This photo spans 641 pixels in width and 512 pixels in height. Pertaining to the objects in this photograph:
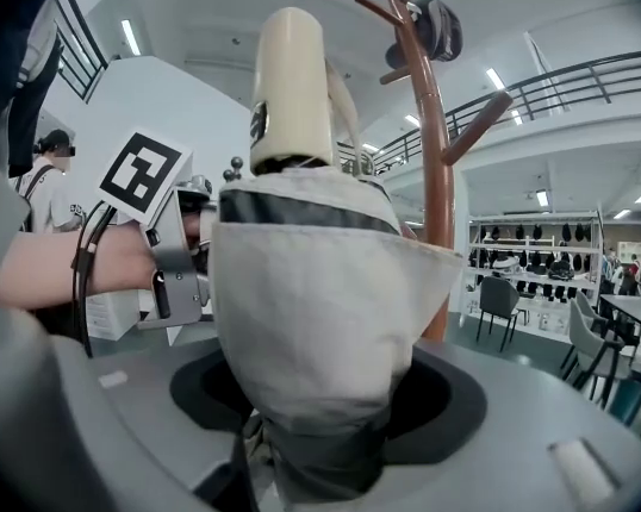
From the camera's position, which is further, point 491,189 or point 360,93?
point 360,93

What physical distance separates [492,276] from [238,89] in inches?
299.28

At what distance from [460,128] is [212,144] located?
12.979 feet

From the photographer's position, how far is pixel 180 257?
133 millimetres

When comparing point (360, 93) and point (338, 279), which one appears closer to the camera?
point (338, 279)

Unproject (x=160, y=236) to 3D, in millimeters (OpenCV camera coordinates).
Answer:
(-127, -14, 116)

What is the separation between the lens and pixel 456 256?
0.072 meters

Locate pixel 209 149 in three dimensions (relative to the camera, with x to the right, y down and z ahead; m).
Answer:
(-1.176, -1.097, 1.545)

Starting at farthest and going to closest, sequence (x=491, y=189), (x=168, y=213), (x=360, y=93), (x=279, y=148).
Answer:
(x=360, y=93) > (x=491, y=189) > (x=168, y=213) > (x=279, y=148)

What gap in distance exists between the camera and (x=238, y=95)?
4476 millimetres

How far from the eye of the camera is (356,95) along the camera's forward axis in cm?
393.5

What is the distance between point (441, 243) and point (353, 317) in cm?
15.8

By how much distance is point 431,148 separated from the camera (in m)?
0.160

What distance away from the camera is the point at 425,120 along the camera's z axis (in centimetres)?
16.0

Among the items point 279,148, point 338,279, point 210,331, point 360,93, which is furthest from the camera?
point 360,93

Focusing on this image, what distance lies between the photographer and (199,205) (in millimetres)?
135

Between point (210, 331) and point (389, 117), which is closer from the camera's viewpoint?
point (210, 331)

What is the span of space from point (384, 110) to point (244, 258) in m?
6.231

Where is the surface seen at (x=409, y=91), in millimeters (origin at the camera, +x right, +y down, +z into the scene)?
(2204, -4131, 3205)

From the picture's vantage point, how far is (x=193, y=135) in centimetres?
143.8

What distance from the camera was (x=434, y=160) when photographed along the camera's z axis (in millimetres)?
161

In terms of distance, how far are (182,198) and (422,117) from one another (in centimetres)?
26.5

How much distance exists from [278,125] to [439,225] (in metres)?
0.171
